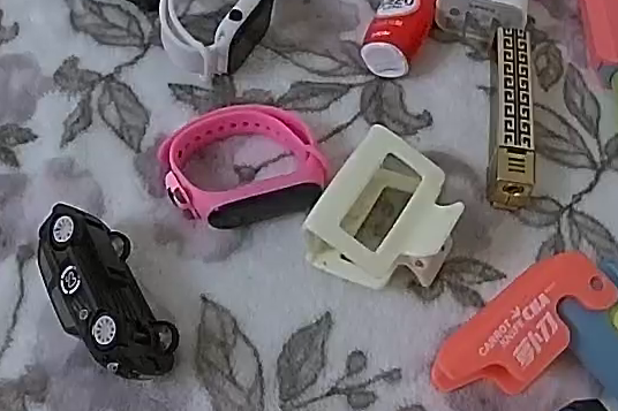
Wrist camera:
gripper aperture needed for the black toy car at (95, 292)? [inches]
about 1.2 in
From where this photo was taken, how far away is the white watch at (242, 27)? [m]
about 0.295 m
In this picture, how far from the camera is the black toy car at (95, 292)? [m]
about 0.237 m
